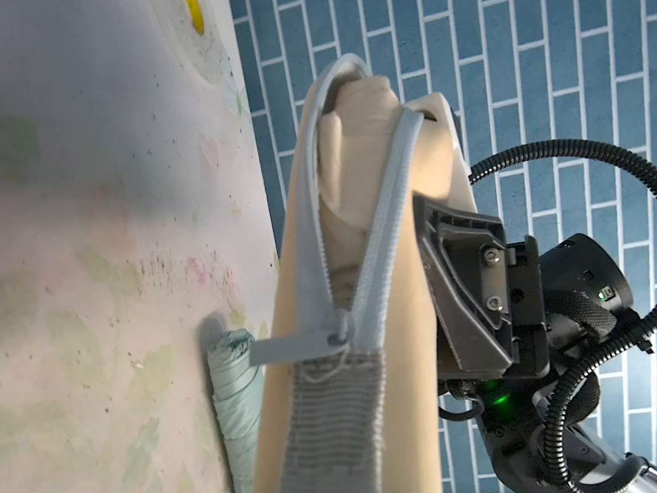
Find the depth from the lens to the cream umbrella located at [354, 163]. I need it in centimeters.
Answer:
About 11.7 centimeters.
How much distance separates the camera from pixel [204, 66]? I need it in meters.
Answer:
Its depth is about 0.392 meters.
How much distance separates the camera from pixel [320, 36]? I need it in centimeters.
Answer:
That's 57.9 centimeters.
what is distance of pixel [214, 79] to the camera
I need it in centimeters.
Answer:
Approximately 41.1 centimeters.
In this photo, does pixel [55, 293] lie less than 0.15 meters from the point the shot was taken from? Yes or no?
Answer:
No
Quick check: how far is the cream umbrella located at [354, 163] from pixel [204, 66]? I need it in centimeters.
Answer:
About 33.2 centimeters.
